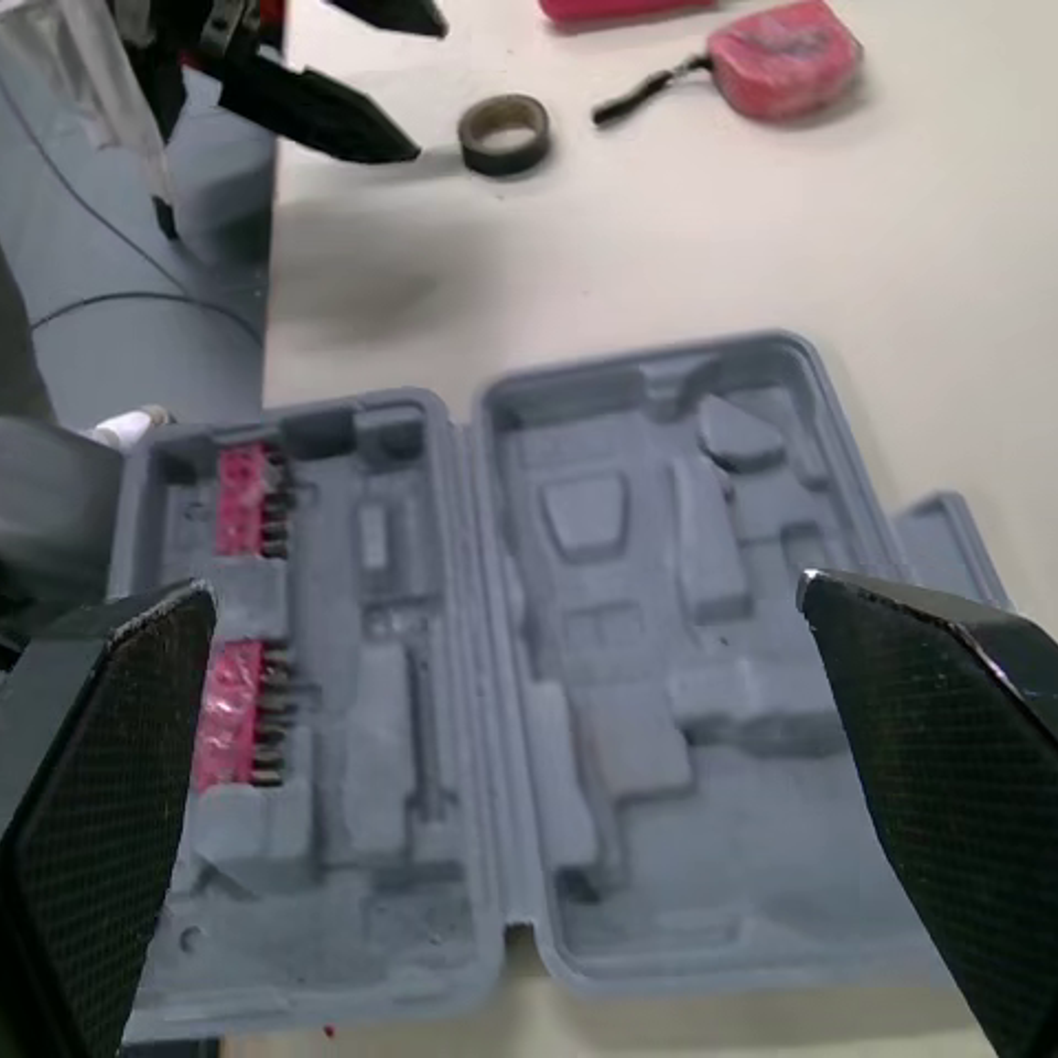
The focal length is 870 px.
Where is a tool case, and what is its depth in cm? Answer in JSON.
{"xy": [565, 728], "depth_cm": 24.6}
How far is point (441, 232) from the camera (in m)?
0.38
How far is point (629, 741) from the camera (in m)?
0.25
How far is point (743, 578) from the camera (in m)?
0.26
